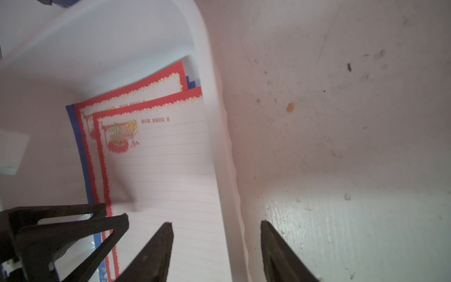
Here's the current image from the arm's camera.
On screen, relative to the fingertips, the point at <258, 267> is lower.
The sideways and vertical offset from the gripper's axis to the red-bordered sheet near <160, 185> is 7 centimetres to the left and 3 centimetres down.
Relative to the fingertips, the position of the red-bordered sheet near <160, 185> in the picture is higher.
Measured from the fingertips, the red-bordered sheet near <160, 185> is 10 centimetres away.
